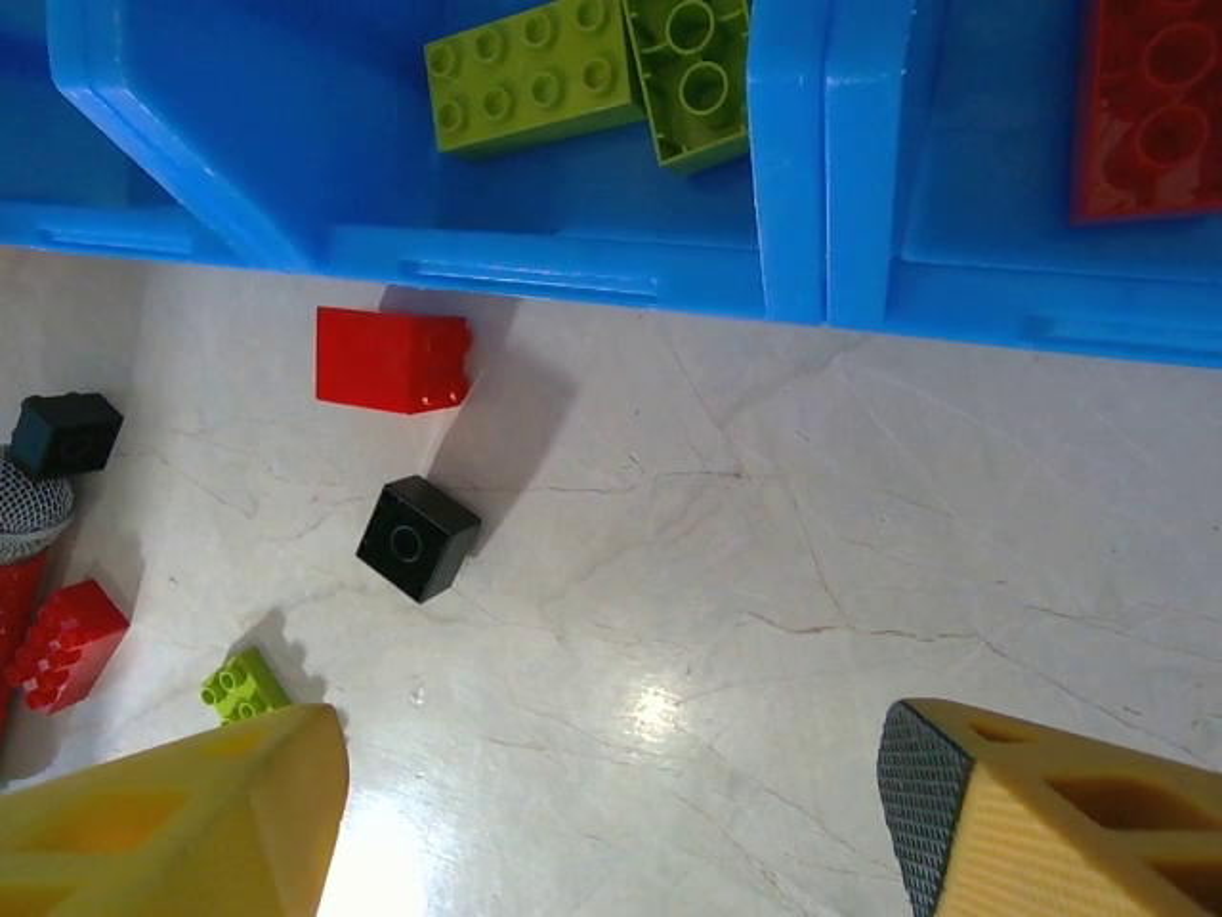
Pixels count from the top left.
Query: What's the overall length of the red lego located at (384,362)?
1: 0.048 m 2: 0.084 m
Result: 1
Query: Could you estimate how far the blue bin located at (44,190) is from the camera?
1: 0.279 m 2: 0.154 m
Result: 1
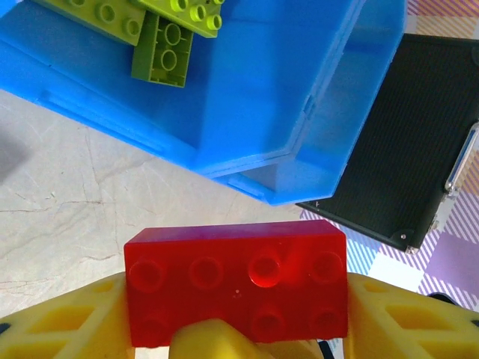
Query: Could you estimate how far the red lego located at (272,280) is from the camera?
1: 0.079 m 2: 0.361 m 3: 0.169 m
Result: 1
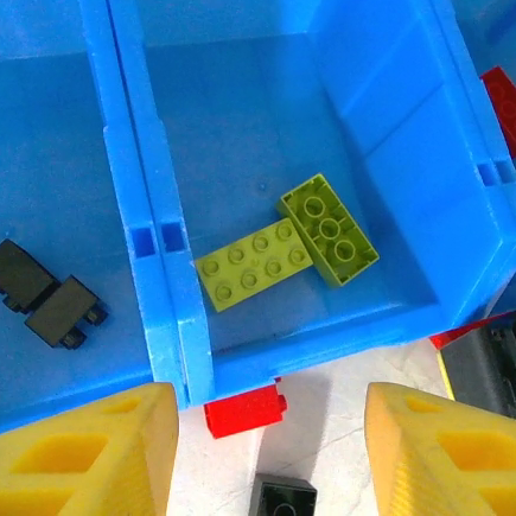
Query: Could you estimate how far the lime green lego located at (338,246) is from the camera?
1: 0.192 m 2: 0.287 m 3: 0.129 m
Result: 2
